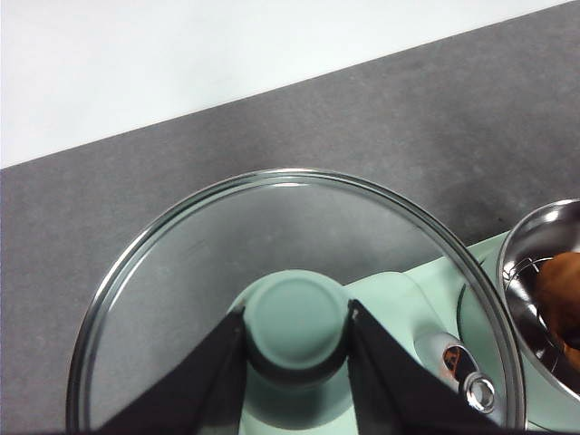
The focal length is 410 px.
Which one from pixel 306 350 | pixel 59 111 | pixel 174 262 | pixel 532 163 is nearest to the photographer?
pixel 306 350

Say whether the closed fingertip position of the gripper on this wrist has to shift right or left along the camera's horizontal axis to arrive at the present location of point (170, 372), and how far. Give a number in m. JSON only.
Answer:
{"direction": "left", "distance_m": 0.027}

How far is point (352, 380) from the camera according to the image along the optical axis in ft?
0.366

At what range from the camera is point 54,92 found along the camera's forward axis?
44.2 centimetres

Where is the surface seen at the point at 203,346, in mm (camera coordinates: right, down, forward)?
(-21, 30, 95)

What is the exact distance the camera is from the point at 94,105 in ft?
1.562

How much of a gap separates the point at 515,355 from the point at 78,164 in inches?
20.24

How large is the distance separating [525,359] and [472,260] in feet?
0.479

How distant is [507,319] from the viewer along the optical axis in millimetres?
151

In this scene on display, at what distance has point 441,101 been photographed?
0.546 meters

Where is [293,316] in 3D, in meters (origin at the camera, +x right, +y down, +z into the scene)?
(-0.001, 0.026, 0.109)

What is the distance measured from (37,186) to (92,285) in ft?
0.516

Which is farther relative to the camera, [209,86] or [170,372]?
[209,86]

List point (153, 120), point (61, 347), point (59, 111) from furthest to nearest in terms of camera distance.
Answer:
point (153, 120) → point (59, 111) → point (61, 347)

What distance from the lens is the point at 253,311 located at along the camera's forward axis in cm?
10.8

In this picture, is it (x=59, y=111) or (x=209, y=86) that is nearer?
(x=59, y=111)

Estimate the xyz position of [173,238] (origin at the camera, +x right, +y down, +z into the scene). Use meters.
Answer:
(-0.050, 0.008, 0.167)

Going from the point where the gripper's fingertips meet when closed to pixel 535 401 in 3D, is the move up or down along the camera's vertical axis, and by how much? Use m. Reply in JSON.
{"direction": "down", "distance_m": 0.097}

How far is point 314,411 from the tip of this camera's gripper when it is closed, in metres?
0.026

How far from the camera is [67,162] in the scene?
0.510 meters

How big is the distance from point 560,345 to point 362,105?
35.6cm

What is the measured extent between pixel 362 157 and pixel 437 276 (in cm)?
18.2

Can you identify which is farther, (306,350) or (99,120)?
(99,120)

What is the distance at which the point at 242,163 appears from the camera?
1.657 ft

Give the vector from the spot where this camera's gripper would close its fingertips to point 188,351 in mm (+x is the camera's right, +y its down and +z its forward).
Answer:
(-55, 36, 81)

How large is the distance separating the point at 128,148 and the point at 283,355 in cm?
48.1

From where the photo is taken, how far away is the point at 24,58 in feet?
1.306
